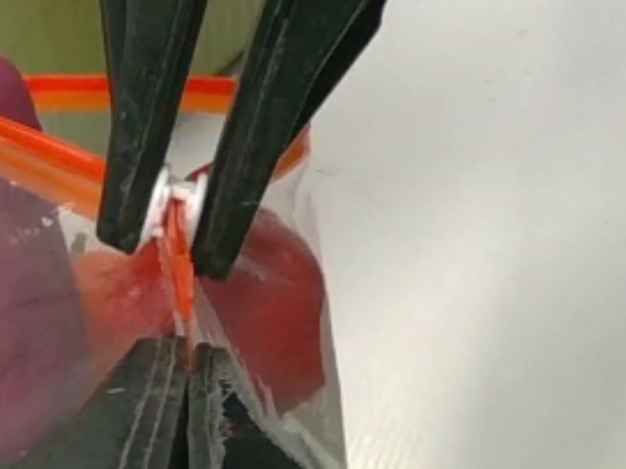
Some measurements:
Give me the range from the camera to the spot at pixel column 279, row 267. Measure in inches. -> Maybe 7.6in.
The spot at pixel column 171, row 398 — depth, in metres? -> Roughly 0.118m.
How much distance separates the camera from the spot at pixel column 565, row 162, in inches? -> The spot at pixel column 565, row 162 sits about 23.6in away.
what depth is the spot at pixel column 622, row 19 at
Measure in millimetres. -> 712mm, roughly.
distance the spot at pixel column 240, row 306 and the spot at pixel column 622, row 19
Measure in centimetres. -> approx 59.6cm
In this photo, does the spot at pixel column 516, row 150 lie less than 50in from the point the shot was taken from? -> Yes.
